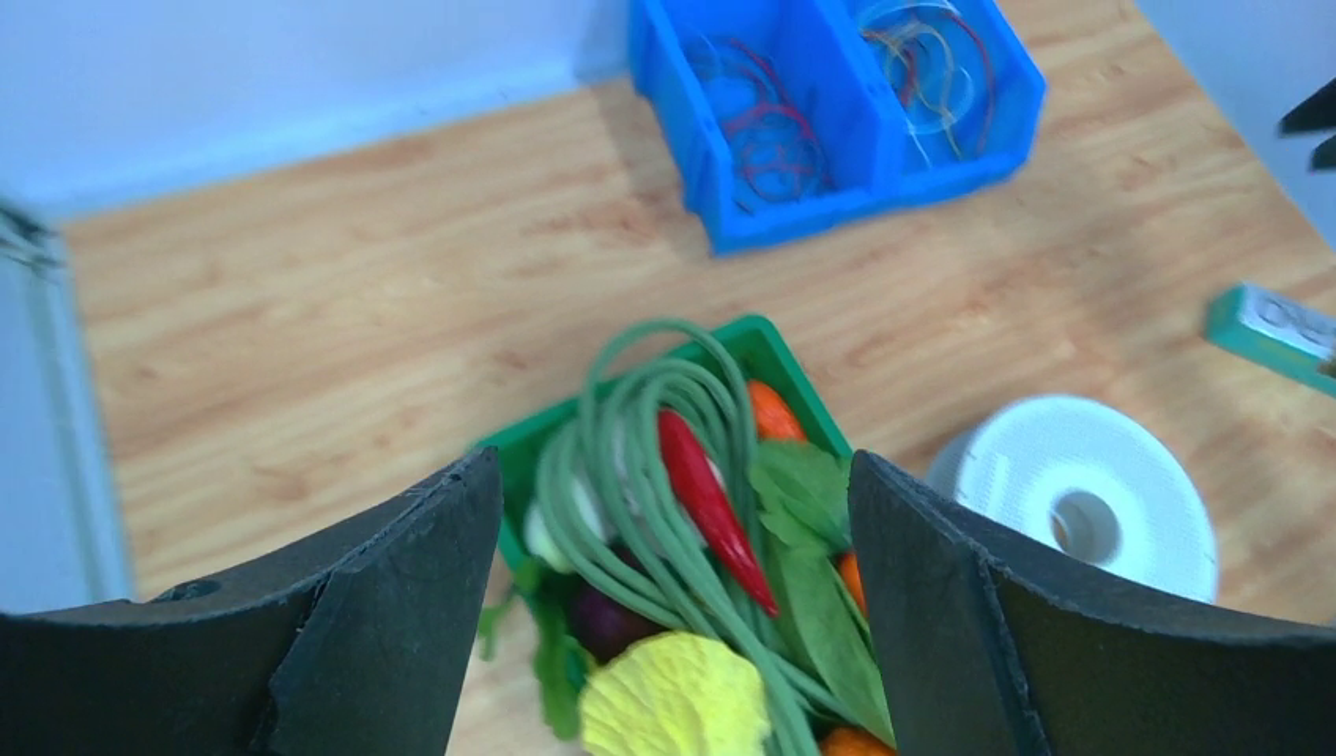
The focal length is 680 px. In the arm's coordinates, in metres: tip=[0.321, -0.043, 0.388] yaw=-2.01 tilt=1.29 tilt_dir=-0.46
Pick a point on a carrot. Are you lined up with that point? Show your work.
Carrot: at (777, 424)
Spot straight below the gripper: (640, 594)
Error right in the image ≈ 0.097 m
Error up in the image ≈ 0.124 m
Image right, in the arm's axes = (cos(yaw), sin(yaw)) = (cos(-2.01), sin(-2.01)) = (-0.425, -0.905)
Image up, in the arm's axes = (-sin(yaw), cos(yaw)) = (0.905, -0.425)
Move = error right × image right + error up × image up = 0.097 × (-0.425, -0.905) + 0.124 × (0.905, -0.425) = (0.071, -0.140) m
Target = tip + move = (0.321, -0.043) + (0.071, -0.140) = (0.392, -0.183) m
Length of the move = √(0.071² + (-0.140)²) = 0.157 m
Lined up (within 0.02 m)? 0.157 ≥ 0.02, so no
